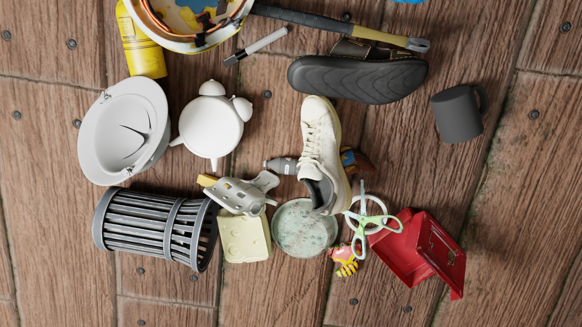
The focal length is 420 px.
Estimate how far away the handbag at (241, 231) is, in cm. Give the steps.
Edges: (225, 208), (235, 263)
Actual size ≈ 12.3 cm
Apparent size = √((235 - 225)² + (263 - 208)²) = 56 px
Depth = focal length × actual size / apparent size = 420 × 12.3 / 56 = 92.2 cm
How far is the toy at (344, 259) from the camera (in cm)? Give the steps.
Edges: (346, 242), (346, 276)
Actual size ≈ 8.0 cm
Apparent size = 276 - 242 = 34 px
Depth = focal length × actual size / apparent size = 420 × 8.0 / 34 = 98.8 cm
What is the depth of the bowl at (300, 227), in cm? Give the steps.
Edges: (270, 227), (338, 227)
Actual size ≈ 15.3 cm
Apparent size = 338 - 270 = 68 px
Depth = focal length × actual size / apparent size = 420 × 15.3 / 68 = 94.5 cm
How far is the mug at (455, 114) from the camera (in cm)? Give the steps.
Edges: (459, 85), (459, 143)
Actual size ≈ 11.2 cm
Apparent size = 143 - 85 = 58 px
Depth = focal length × actual size / apparent size = 420 × 11.2 / 58 = 81.1 cm
